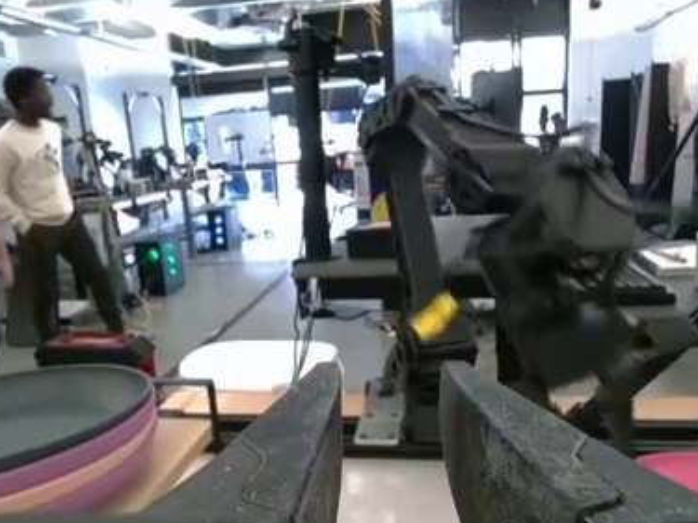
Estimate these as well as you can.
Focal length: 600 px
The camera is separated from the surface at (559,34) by 16.0 feet.
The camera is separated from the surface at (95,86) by 15.5 feet.
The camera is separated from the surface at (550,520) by 0.2 feet.
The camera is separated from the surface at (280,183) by 16.1 feet.
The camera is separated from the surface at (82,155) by 13.9 feet.
